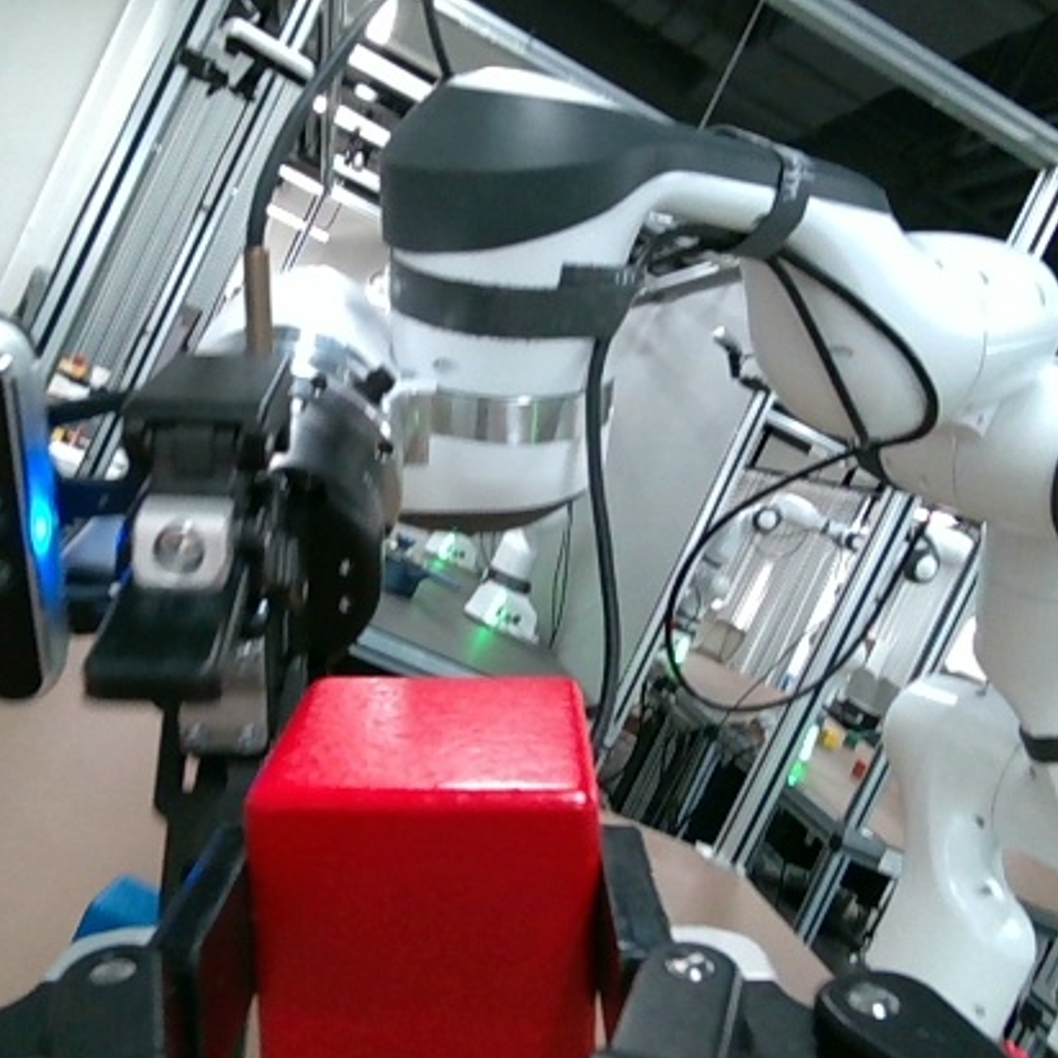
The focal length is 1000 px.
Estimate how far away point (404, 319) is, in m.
0.435
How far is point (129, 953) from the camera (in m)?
0.118
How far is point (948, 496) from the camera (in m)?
0.627
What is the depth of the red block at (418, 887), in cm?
14.0
